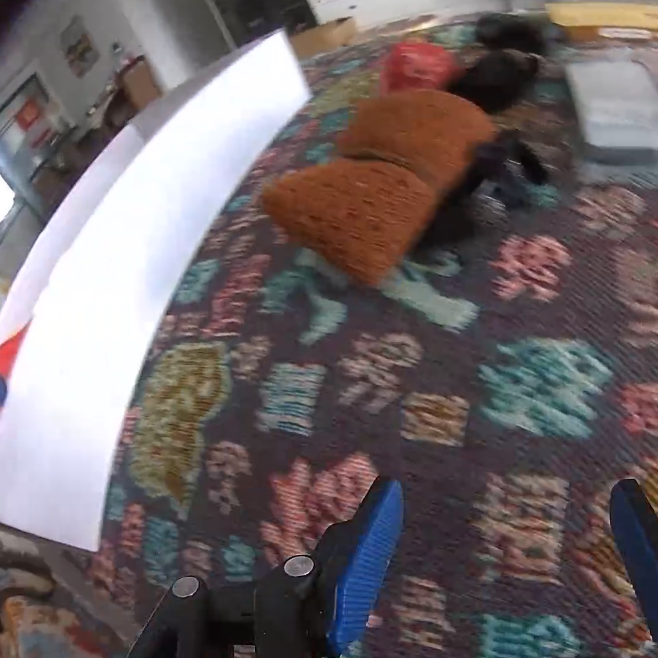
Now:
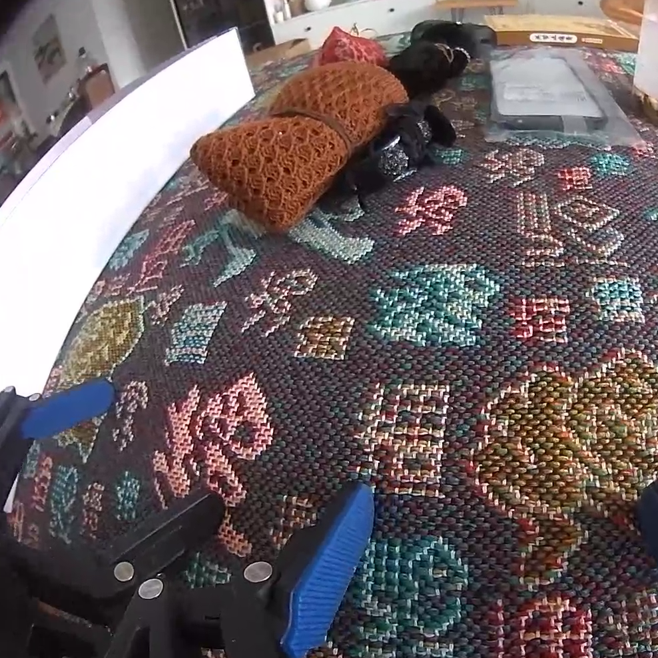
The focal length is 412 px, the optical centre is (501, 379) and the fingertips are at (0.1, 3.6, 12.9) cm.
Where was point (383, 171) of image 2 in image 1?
[475, 220]
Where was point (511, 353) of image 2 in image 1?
[620, 446]
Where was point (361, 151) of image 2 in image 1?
[450, 199]
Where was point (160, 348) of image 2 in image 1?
[253, 410]
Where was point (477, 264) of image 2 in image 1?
[585, 340]
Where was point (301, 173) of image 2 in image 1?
[389, 230]
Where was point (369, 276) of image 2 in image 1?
[474, 349]
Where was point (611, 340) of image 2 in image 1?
out of view
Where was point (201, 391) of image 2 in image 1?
[310, 467]
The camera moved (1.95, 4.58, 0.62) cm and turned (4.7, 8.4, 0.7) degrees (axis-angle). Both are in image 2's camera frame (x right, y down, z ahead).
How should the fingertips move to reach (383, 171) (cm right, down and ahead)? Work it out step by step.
In image 1: (475, 220)
Lens distortion: too large to triangulate
Depth ≈ 18.1 cm
Right of the camera ≈ -5.9 cm
Down from the camera ≈ -10.4 cm
From the fingertips = (right, down, depth) - fingertips = (-5.9, -10.4, 18.1) - (0.1, 3.6, 12.9) = (-6.0, -14.0, 5.2) cm
Would closing now pinch that exact spot? no
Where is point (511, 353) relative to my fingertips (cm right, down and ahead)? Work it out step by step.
In image 1: (620, 446)
Lens distortion: small
Without the rotation = (620, 446) rotated by (-4.7, -8.4, -0.7) degrees = (559, 478)
Parallax in y = 478 - 353 = 125 px
Pixels from centre = 478 - 379 = 99 px
Depth = (focal length * move down - pixels from centre * move ahead) / parallax = (412 * 4.58 - 99 * 0.62) / 125 = (1886.96 - 61.38) / 125 = 1825.58 / 125 = 14.6 cm
Right of the camera = (x - centre x) * depth / focal length = (511 - 501) * 14.6 / 412 = 0.4 cm
Down from the camera = (y - centre y) * depth / focal length = (353 - 379) * 14.6 / 412 = -0.9 cm
From the fingertips = (right, down, depth) - fingertips = (0.4, -0.9, 14.6) - (0.1, 3.6, 12.9) = (0.3, -4.5, 1.7) cm
Would closing now pinch that exact spot? no
